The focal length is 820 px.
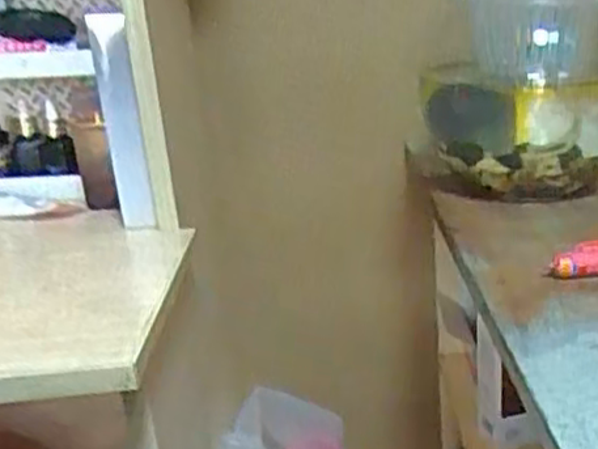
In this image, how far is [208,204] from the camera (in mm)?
1146

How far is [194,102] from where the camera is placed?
3.627ft

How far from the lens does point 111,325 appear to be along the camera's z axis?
61.7cm

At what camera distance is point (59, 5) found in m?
0.989

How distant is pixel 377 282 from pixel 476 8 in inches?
15.34

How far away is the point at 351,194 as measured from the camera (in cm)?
104.8

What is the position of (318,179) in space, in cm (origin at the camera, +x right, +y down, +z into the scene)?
(3.3, -5.4, 106.7)

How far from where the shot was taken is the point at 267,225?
1135 millimetres

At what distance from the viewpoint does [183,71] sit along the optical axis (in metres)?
1.082

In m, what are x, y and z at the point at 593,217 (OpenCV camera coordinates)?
(0.296, -0.007, 0.779)

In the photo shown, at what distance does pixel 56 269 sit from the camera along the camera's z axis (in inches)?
30.63

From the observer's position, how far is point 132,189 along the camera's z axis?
33.20 inches

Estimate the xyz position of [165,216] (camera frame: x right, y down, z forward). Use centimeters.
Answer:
(-11.9, -0.4, 83.1)
